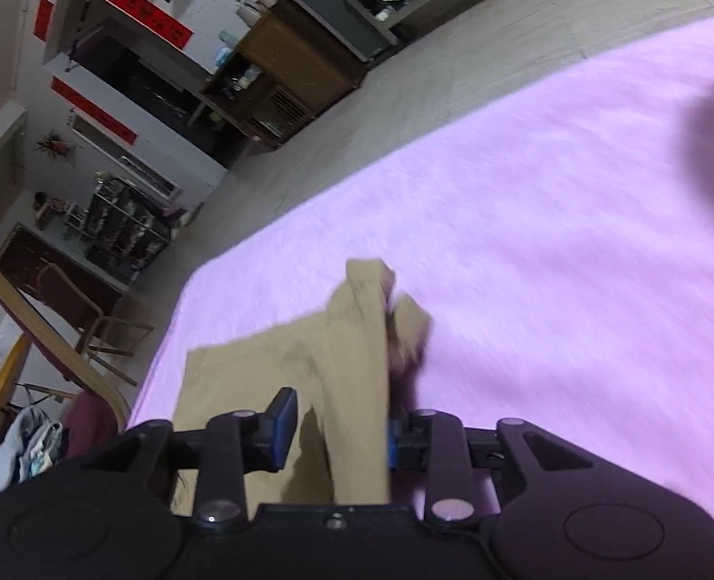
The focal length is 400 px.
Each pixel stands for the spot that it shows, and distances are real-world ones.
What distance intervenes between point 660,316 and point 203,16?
2705 mm

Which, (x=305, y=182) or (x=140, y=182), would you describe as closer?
(x=305, y=182)

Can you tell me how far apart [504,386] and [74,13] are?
3.73 m

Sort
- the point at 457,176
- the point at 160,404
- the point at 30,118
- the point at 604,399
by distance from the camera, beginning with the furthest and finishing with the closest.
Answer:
the point at 30,118 → the point at 160,404 → the point at 457,176 → the point at 604,399

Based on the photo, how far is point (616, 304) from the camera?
103mm

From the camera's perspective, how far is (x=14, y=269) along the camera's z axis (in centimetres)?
359.7

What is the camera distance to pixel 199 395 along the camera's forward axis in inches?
9.13

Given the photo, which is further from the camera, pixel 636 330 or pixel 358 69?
pixel 358 69

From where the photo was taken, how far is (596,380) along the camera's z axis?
0.10 m

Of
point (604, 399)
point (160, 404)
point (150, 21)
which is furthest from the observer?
point (150, 21)

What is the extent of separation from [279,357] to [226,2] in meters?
2.48

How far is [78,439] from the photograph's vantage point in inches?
16.27

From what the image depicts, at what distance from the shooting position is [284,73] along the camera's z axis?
6.074 ft

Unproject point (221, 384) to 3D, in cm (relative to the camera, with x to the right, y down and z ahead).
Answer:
(-7.7, 5.4, 21.4)

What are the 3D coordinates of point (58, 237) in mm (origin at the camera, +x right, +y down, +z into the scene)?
(-3947, -733, 4171)

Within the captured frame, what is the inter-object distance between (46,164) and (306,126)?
3523 millimetres

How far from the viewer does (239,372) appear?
0.21 metres

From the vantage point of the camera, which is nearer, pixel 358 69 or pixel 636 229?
pixel 636 229

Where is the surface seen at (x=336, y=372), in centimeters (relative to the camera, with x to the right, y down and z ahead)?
(-0.7, 2.7, 12.9)

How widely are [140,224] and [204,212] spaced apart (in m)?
1.14

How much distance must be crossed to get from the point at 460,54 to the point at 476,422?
1.48 meters

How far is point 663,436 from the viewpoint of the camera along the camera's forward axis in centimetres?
7.4

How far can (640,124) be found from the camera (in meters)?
0.12
